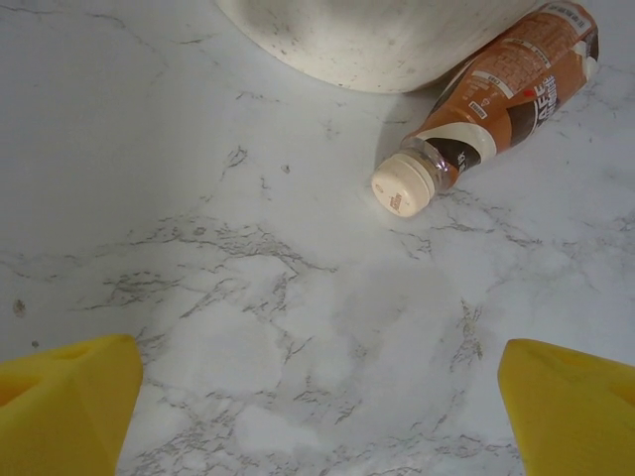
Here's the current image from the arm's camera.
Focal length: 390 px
Estimate the distance between the camera and the spot at x=509, y=224.
=> 25.3 cm.
does the spot at x=24, y=216 sit further than 37 cm away from the lens
=> No.
Between the spot at x=180, y=248 and the spot at x=28, y=379, which is at greater depth?
=> The spot at x=180, y=248.
Need depth of the spot at x=579, y=413 from the camera.
=> 6.7 cm.
From this vantage point, how far off is the spot at x=143, y=208?
=> 18.3 cm.
How far away does the spot at x=161, y=300 sit from the point where this was shot?
=> 17.6 cm.
